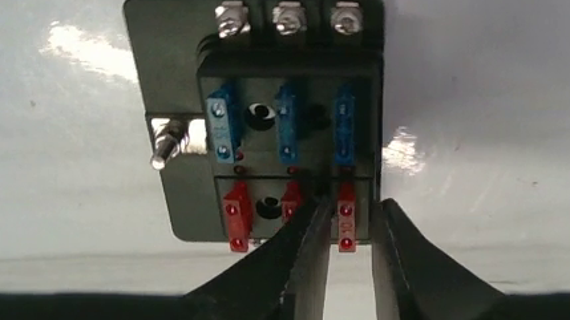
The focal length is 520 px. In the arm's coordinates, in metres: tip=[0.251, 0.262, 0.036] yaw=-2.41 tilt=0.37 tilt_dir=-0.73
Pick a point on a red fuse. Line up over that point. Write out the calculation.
Red fuse: at (237, 202)
Going straight down, the gripper lands at: (340, 208)
Gap right in the picture ≈ -0.029 m
Gap up in the picture ≈ 0.003 m
Picture right, in the arm's axes = (cos(yaw), sin(yaw)) = (cos(-2.41), sin(-2.41)) = (-0.744, -0.668)
Picture up, in the arm's axes = (-sin(yaw), cos(yaw)) = (0.668, -0.744)
Move = gap right * picture right + gap up * picture up = -0.029 * (-0.744, -0.668) + 0.003 * (0.668, -0.744) = (0.024, 0.017) m
New position = tip + move = (0.251, 0.262) + (0.024, 0.017) = (0.275, 0.279) m
Length of the move = sqrt(0.024^2 + 0.017^2) = 0.029 m
Lined up already (within 0.02 m)? 0.029 >= 0.02, so no
